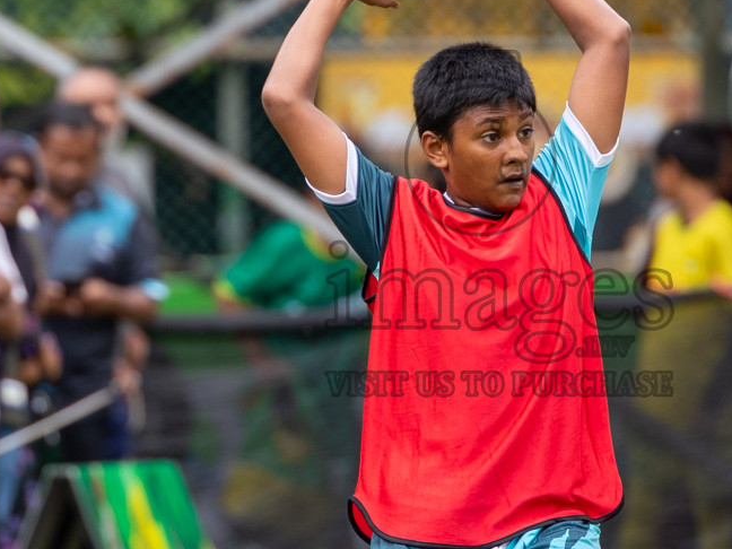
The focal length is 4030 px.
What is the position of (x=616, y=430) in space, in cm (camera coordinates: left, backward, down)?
(-110, -1772, 69)

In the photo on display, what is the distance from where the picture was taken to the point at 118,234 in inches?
692

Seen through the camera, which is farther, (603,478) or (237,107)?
(237,107)

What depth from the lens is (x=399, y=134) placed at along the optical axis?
80.7 ft

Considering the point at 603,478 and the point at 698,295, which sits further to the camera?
the point at 698,295

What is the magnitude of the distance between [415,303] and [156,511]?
823cm

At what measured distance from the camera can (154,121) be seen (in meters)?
18.5

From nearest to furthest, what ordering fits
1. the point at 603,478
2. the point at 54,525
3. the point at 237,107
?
the point at 603,478
the point at 54,525
the point at 237,107

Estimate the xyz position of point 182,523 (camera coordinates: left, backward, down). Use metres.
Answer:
(0.77, -17.00, 1.05)

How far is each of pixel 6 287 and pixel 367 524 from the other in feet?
21.9

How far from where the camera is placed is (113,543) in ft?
51.6

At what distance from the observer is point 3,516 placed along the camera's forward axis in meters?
16.6

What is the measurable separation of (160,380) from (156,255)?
0.90 metres

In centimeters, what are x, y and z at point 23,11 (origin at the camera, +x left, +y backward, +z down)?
(223, -2627, -171)

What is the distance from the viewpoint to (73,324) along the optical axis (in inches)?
689

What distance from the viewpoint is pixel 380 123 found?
24.5 m

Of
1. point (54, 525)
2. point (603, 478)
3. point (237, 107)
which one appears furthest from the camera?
point (237, 107)

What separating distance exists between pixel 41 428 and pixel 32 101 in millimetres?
11246

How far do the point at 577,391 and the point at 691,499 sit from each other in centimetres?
929

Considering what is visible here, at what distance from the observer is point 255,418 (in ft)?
60.3

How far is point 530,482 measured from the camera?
8.27 meters

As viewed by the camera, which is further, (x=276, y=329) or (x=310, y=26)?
(x=276, y=329)

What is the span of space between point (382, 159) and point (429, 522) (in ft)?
53.7
